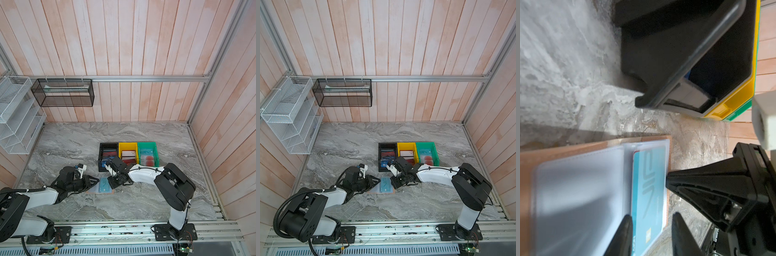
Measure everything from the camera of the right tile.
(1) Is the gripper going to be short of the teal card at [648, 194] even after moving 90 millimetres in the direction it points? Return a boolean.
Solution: False
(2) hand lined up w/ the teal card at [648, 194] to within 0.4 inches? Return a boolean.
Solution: False
